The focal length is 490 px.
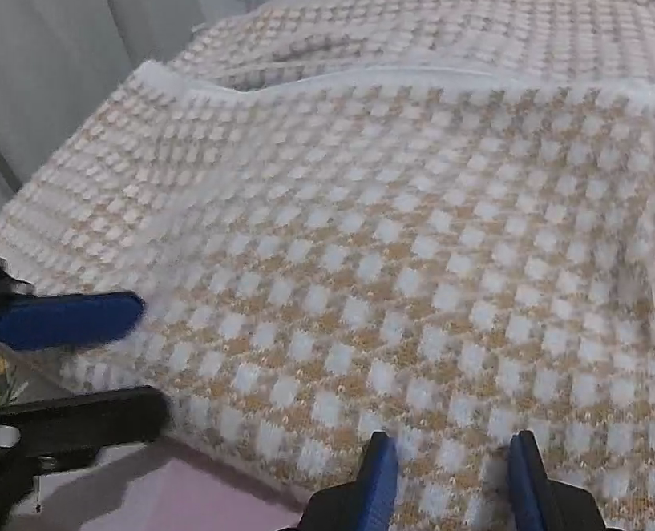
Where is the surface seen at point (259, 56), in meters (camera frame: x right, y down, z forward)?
(-0.052, -0.142, 0.315)

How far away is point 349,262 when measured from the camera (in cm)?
14.9

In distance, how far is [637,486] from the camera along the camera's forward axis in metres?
0.090

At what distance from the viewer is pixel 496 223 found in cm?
15.2

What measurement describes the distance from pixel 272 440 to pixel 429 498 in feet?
0.146

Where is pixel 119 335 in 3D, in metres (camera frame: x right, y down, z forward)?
(-0.077, 0.022, 0.168)

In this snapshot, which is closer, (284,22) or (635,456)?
(635,456)

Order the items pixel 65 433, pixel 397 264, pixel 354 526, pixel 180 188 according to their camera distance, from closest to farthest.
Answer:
pixel 354 526, pixel 65 433, pixel 397 264, pixel 180 188

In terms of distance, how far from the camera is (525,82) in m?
0.189

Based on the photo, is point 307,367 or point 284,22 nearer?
point 307,367

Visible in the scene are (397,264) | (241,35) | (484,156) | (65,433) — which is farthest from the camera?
(241,35)

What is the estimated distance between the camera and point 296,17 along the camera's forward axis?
347mm

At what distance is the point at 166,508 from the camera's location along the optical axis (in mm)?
143

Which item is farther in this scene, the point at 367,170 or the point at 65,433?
the point at 367,170

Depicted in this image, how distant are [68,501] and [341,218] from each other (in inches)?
5.80

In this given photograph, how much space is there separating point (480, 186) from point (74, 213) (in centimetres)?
20.9

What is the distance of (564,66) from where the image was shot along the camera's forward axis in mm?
220

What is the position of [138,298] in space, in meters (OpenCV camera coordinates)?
(-0.070, 0.010, 0.171)

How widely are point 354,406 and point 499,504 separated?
4.5cm

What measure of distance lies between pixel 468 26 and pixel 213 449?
0.866ft

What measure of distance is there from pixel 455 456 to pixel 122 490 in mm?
119

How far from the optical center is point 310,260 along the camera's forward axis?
15.5cm

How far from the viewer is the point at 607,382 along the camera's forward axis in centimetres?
11.1
